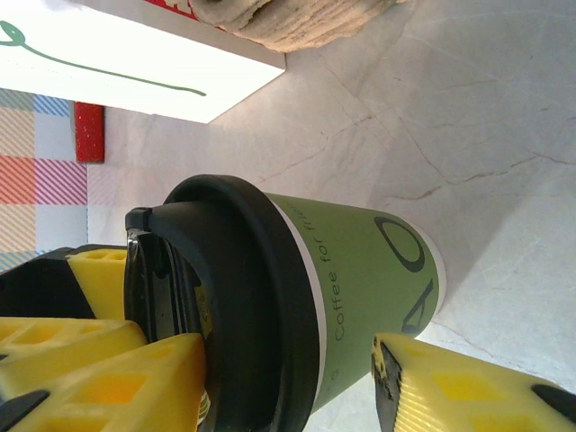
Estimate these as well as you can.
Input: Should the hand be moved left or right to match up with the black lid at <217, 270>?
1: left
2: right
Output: 1
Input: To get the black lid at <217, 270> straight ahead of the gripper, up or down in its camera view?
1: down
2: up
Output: 2
